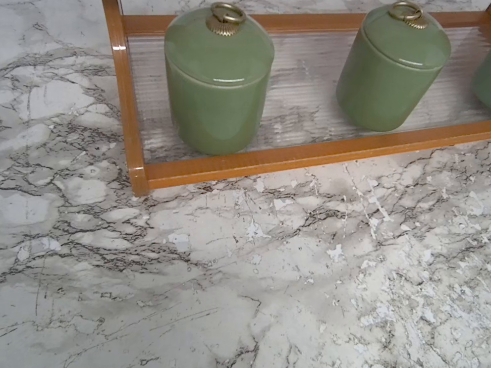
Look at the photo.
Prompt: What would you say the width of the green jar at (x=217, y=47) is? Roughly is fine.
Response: 7 centimetres

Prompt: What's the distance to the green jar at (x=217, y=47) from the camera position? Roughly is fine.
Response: Roughly 21 centimetres from the viewpoint.

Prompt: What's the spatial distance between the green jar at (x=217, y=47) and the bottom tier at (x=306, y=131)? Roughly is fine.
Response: Close to 14 centimetres.

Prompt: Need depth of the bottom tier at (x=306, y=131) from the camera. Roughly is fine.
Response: Roughly 32 centimetres from the viewpoint.

